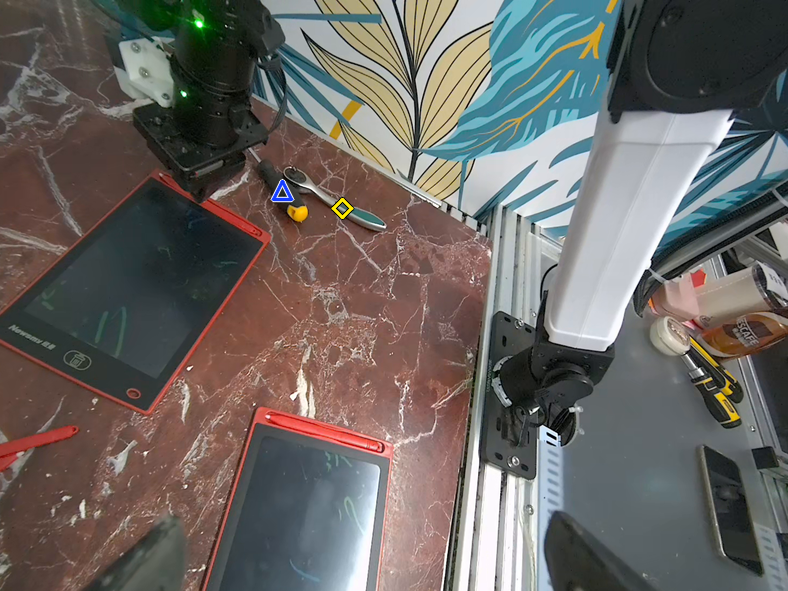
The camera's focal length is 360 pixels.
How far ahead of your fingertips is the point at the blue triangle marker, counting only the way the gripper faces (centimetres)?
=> around 40.3 cm
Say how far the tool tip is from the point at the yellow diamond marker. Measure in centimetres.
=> around 43.6 cm
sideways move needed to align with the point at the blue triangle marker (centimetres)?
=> left 10.0 cm
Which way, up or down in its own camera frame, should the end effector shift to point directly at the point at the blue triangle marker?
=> up
